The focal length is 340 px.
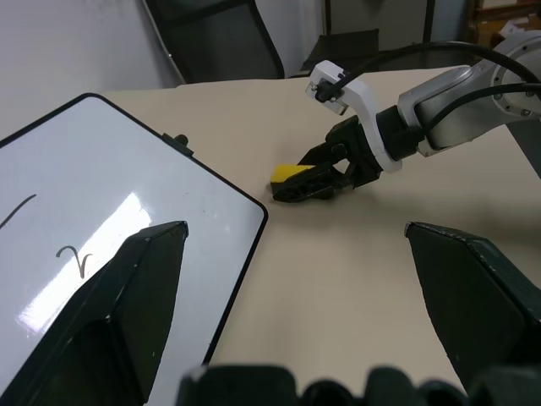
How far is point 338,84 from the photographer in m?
0.268

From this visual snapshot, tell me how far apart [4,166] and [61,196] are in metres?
0.043

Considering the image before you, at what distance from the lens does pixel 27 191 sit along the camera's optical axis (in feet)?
0.782

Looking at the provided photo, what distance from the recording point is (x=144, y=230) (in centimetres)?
8.8

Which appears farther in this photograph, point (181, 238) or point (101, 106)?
point (101, 106)

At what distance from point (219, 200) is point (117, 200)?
92 mm

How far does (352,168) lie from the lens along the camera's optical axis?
12.60 inches

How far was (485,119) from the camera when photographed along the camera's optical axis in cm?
25.9

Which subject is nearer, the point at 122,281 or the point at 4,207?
the point at 122,281

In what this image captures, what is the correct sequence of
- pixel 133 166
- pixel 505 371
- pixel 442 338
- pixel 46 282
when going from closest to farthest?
pixel 505 371 → pixel 442 338 → pixel 46 282 → pixel 133 166

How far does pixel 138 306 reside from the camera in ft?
0.217

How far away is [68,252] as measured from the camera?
0.234m

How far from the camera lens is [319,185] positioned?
341 millimetres

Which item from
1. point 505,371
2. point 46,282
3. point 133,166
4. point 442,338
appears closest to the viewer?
point 505,371

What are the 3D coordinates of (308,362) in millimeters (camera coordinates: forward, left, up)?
(231, -26, -110)

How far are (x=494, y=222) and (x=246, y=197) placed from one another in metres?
0.234

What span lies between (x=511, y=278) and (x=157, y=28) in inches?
43.19

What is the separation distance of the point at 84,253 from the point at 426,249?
0.233 m

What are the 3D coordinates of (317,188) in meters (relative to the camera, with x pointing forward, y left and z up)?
(0.344, -0.048, 0.017)

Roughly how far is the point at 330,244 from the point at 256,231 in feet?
0.241

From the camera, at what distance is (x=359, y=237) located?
0.313 m

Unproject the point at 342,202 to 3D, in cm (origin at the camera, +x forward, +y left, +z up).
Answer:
(35.1, -7.6, 0.2)
